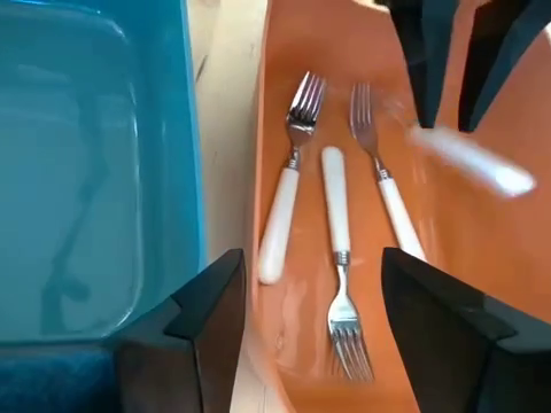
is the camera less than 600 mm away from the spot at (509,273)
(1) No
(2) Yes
2

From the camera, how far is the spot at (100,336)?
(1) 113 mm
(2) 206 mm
2

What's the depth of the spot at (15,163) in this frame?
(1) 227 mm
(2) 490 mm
1

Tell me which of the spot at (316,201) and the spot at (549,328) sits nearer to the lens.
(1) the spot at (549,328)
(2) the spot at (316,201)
1

